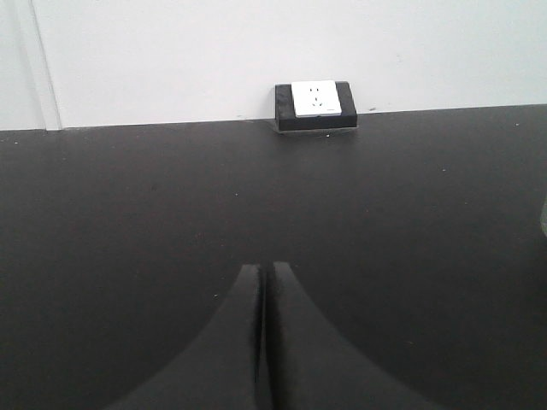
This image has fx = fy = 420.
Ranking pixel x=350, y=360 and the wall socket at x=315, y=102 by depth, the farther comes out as the wall socket at x=315, y=102.
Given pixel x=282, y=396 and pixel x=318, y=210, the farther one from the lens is pixel x=318, y=210.
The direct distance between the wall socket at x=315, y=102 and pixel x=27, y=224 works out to 53.1 cm.
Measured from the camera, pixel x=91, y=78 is 81.5 cm away.
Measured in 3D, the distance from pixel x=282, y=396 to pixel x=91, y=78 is 85.1 cm.
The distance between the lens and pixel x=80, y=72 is 80.8 cm.
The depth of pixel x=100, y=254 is 41.2 cm.
